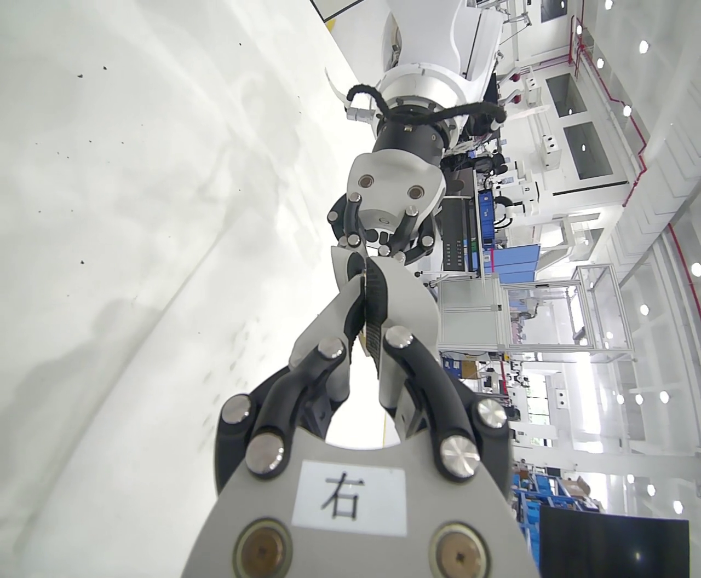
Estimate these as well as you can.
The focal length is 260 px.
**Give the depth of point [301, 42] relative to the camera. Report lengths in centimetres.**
about 37.7 centimetres

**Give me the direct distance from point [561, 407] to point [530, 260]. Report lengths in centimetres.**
about 328.5 centimetres

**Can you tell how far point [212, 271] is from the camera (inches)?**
about 9.1 inches

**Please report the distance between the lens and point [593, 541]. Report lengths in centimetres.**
about 124.2 centimetres

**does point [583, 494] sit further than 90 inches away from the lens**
yes

